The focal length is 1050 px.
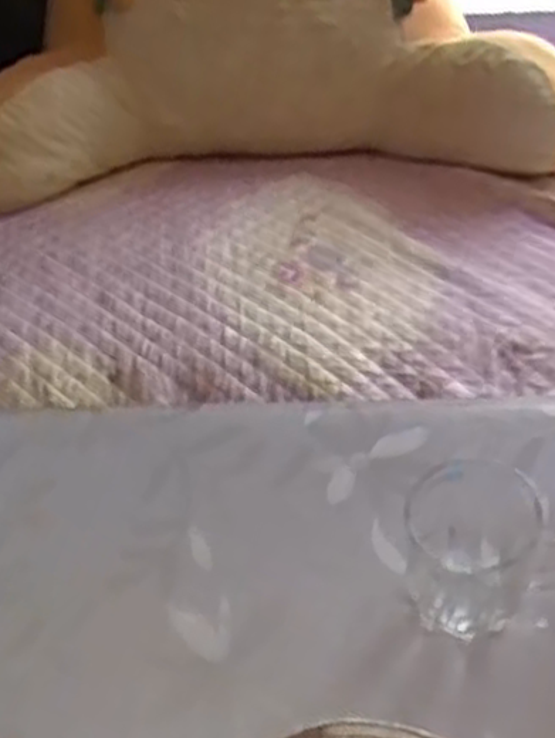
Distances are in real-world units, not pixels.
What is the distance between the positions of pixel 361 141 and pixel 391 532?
0.847m

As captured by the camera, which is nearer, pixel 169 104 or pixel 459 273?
pixel 459 273

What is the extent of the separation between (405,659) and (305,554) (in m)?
0.091

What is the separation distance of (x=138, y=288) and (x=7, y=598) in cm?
57.2

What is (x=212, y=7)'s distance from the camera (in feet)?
4.447

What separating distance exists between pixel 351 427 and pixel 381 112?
0.764 m

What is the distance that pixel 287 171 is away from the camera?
53.81 inches

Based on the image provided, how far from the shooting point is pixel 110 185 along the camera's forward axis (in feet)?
4.509

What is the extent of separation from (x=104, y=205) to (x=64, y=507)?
722 mm

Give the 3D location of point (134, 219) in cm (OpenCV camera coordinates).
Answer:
(-17.7, -18.5, 130.7)

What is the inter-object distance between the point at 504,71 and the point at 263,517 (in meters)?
0.827

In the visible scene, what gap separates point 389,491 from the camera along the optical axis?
674mm

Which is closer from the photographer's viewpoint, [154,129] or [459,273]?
[459,273]

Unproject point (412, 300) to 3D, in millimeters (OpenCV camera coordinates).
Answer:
(148, -75, 1142)

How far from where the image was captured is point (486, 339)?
1.094 metres

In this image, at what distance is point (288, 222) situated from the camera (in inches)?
50.01

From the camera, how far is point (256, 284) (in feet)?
3.839

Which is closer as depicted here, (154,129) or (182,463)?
(182,463)

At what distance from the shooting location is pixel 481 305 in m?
1.141

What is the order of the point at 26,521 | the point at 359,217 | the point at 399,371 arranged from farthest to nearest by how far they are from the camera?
1. the point at 359,217
2. the point at 399,371
3. the point at 26,521

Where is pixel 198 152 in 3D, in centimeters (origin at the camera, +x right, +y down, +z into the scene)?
(-10.6, -28.9, 141.5)

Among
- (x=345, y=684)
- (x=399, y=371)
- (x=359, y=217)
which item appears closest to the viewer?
(x=345, y=684)

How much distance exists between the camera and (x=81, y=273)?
1.202 metres
